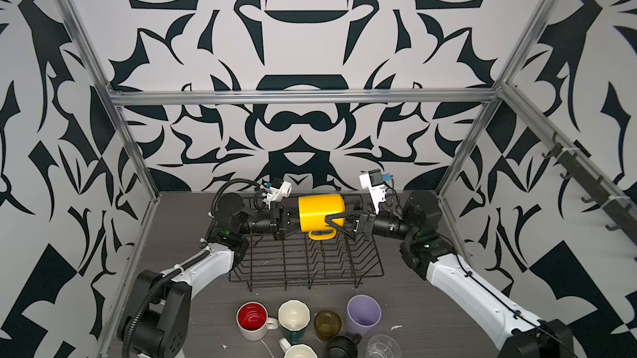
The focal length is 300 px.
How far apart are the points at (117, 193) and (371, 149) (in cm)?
91.7
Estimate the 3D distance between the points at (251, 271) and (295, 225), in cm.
33.7
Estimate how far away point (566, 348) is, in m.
0.412
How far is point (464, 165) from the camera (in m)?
1.136
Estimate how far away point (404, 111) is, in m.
1.018
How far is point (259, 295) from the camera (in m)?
0.957
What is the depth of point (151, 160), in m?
1.148
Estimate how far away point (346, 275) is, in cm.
95.5
